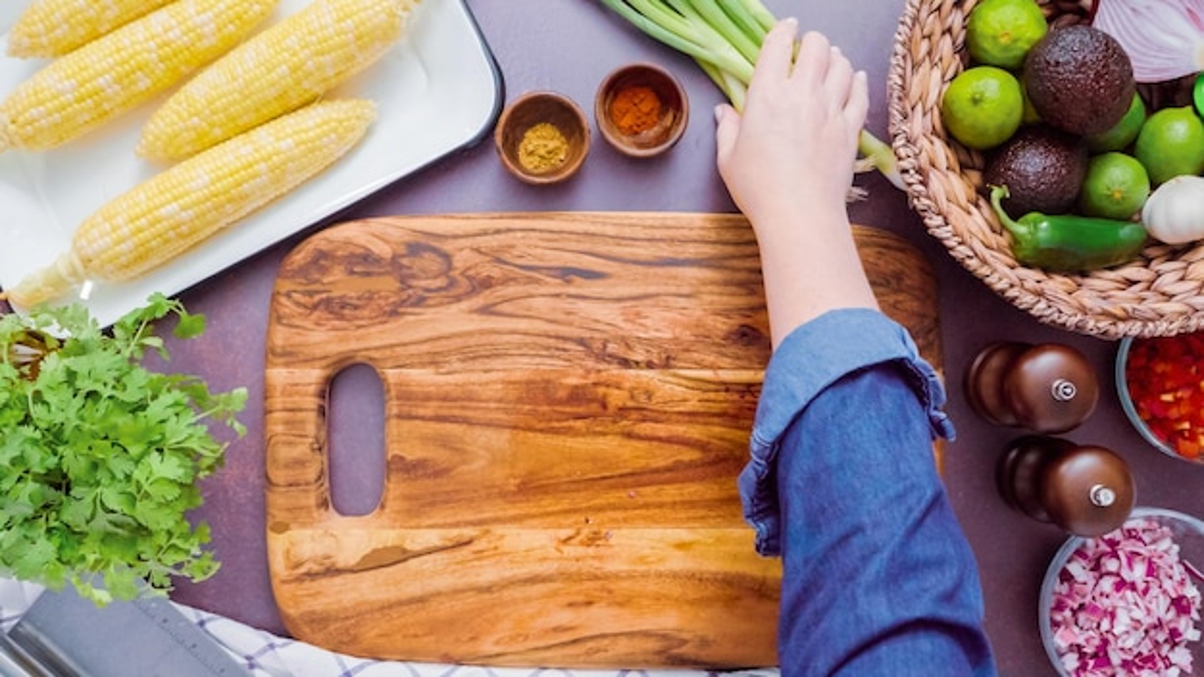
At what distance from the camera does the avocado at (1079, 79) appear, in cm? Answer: 79.6
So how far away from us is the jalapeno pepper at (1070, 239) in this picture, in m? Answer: 0.822
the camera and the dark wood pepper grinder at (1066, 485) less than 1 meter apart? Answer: yes
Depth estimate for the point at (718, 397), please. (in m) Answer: 0.863
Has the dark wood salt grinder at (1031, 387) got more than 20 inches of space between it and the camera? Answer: yes
